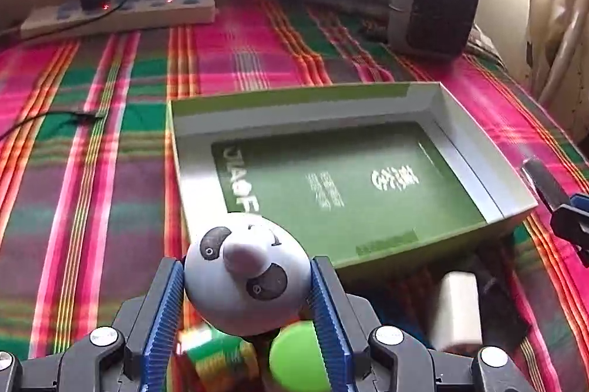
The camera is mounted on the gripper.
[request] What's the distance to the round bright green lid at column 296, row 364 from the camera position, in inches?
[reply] That's 5.3 in.
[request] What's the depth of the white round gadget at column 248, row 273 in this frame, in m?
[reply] 0.104 m.
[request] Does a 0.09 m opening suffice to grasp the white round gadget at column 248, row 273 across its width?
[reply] yes
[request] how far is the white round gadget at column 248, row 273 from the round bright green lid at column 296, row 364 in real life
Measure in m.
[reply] Estimated: 0.061 m.
